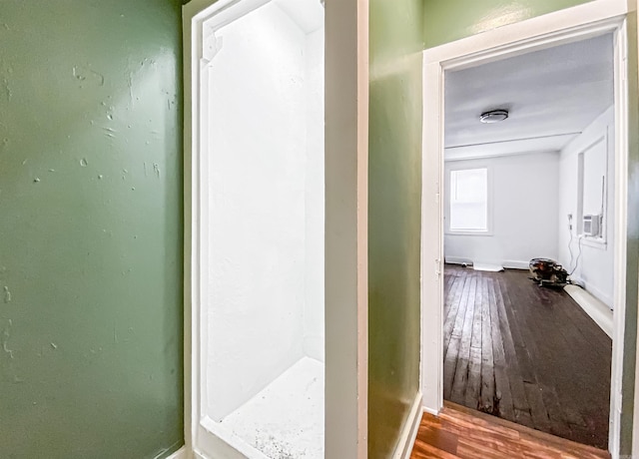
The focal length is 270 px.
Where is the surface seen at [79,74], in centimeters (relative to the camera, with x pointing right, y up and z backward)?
(-75, 49, -83)

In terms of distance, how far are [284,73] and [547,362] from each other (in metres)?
2.90

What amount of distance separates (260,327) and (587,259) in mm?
5164

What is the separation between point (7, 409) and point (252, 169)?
1284mm

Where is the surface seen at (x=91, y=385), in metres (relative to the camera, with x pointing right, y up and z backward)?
(-0.75, -0.51, -0.87)

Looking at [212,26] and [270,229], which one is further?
[270,229]

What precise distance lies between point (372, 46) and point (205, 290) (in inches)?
44.2

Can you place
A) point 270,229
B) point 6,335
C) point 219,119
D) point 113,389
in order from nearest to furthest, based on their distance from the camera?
1. point 6,335
2. point 113,389
3. point 219,119
4. point 270,229

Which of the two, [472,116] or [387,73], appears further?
[472,116]

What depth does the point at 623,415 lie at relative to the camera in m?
1.09

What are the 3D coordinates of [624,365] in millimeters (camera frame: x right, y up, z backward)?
(1255, -561, -1092)

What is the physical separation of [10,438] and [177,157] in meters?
0.99

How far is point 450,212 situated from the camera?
6.60m

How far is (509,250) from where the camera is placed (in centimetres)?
597

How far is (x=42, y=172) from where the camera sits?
2.53 ft

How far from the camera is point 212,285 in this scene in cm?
134

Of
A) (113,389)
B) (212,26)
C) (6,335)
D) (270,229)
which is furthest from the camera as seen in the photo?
(270,229)

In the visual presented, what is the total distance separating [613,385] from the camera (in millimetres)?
1166

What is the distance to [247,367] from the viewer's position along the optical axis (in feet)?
5.09

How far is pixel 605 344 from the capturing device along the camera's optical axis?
2.33 m

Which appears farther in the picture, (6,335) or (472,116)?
(472,116)

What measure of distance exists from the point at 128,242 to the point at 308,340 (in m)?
1.50

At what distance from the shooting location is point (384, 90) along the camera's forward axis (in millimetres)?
907
